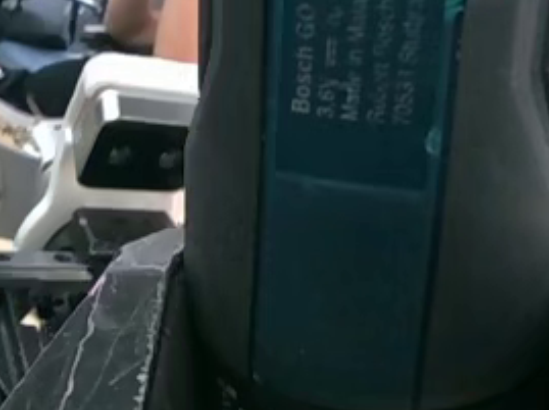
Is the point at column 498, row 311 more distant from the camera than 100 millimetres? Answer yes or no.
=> No.
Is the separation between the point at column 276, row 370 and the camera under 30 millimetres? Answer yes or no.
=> No.
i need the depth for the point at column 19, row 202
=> 348 millimetres, roughly.
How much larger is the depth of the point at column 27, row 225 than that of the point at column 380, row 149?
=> 255 millimetres behind.
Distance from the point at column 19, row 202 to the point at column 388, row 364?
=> Roughly 303 millimetres in a straight line.
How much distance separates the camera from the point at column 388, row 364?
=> 70 millimetres.
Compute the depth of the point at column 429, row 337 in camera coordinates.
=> 68 millimetres, roughly.
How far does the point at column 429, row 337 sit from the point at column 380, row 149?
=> Looks like 17 millimetres.
